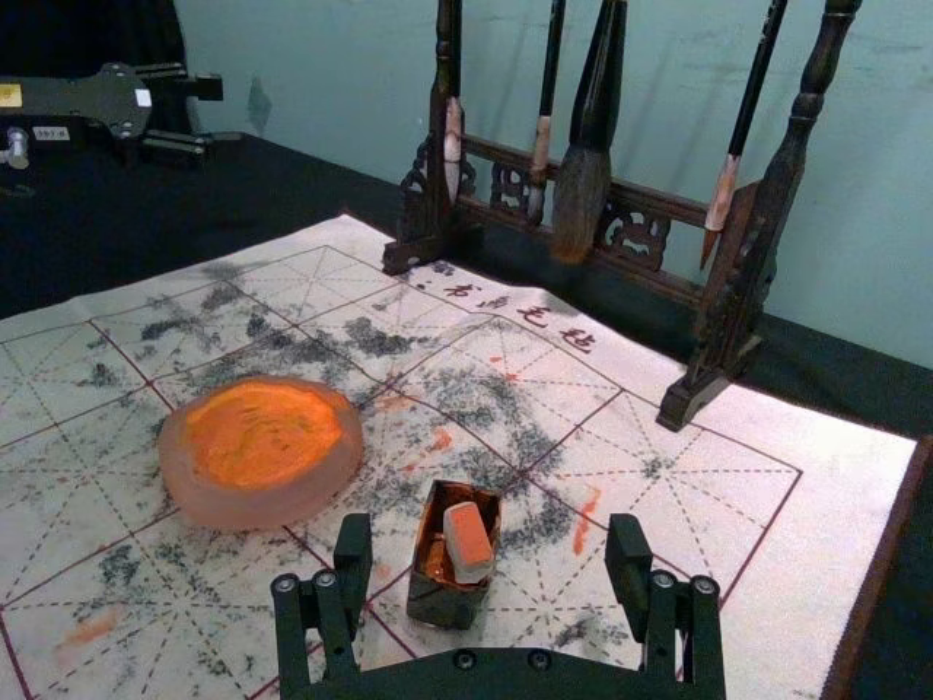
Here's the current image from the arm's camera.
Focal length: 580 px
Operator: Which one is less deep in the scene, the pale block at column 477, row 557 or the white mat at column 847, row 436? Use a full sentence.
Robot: Looking at the pale block at column 477, row 557 and the white mat at column 847, row 436, what sits nearer the lens is the pale block.
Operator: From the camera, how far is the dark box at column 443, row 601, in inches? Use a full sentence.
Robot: The distance from the camera to the dark box at column 443, row 601 is 7.7 in.
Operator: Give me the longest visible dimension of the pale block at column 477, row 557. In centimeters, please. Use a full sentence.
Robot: The estimate for the length of the pale block at column 477, row 557 is 2.5 cm.
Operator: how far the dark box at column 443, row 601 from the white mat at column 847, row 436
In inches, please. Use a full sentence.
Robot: The distance from the dark box at column 443, row 601 to the white mat at column 847, row 436 is 9.4 in.
